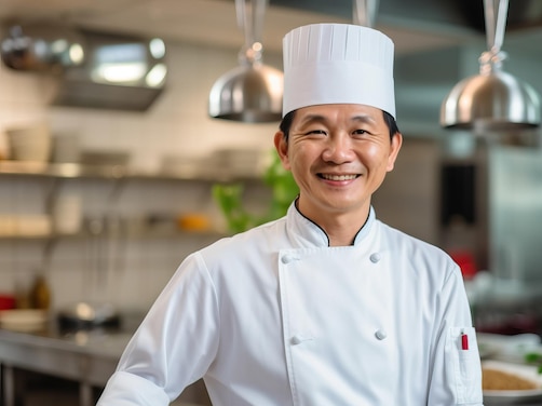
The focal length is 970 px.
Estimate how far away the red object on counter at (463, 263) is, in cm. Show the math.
Edge pixels: (454, 251), (471, 279)
Physical size ≈ 19.9 cm
Size in the image = √((471 - 454)² + (279 - 251)²) = 33 px
Distance from the camera = focal length × physical size / size in the image = 970 × 19.9 / 33 = 584.9 cm
